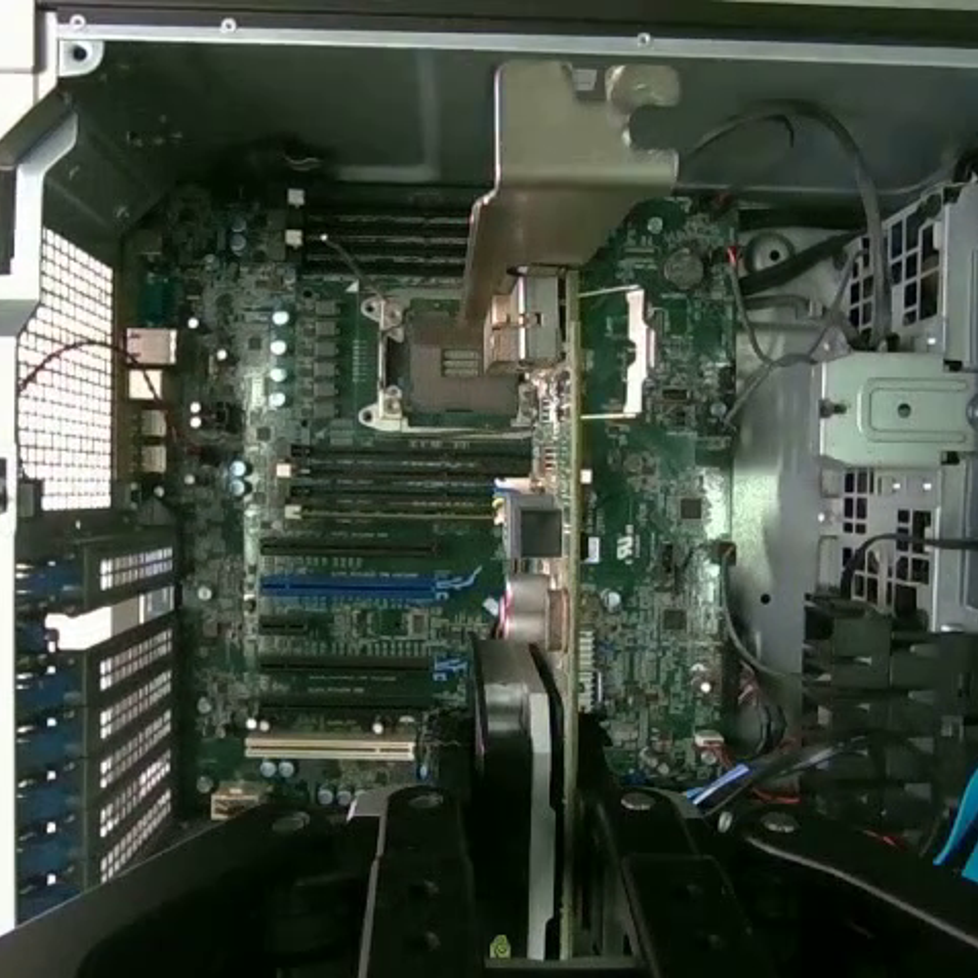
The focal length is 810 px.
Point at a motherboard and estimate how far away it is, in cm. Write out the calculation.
Pixel: (398, 482)
Opposite edges: (165, 502), (728, 502)
Apparent span = 728 − 165 = 563 px
Real span ≈ 29.2 cm
Depth = focal length × real span / apparent span = 810 × 29.2 / 563 = 42.0 cm
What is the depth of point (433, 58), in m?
0.28
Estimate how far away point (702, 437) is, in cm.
41.9
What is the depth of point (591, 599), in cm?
41.9
